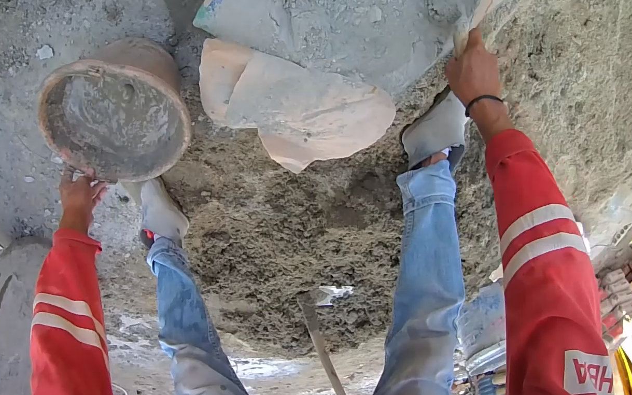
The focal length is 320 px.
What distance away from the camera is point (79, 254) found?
1.103ft

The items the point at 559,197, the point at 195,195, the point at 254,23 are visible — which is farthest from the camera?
the point at 195,195

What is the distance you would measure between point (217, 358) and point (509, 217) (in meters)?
0.558

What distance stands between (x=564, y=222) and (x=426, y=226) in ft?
0.997

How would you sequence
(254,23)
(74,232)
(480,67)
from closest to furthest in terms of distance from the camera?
(74,232) < (480,67) < (254,23)

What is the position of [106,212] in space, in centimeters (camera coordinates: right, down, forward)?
(-63.6, 4.2, 81.9)

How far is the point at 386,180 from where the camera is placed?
745mm

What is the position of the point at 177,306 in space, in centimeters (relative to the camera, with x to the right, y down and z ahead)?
(-29.1, 23.2, 60.2)

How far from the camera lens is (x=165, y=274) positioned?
2.226 ft

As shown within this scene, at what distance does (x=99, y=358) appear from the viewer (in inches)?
9.61

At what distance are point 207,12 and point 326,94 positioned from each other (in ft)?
0.799

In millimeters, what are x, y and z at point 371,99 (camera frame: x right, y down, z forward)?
(100, -172, 538)

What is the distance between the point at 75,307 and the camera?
264mm

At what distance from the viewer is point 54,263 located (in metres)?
0.304

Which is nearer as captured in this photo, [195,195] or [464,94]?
[464,94]

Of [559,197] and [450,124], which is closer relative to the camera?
[559,197]

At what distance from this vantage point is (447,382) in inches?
16.15

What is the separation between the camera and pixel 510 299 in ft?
0.843

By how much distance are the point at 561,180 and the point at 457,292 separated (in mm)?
847

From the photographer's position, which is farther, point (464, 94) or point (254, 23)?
point (254, 23)

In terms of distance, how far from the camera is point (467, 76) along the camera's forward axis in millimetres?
394

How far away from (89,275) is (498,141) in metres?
0.543

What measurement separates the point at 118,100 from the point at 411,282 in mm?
614
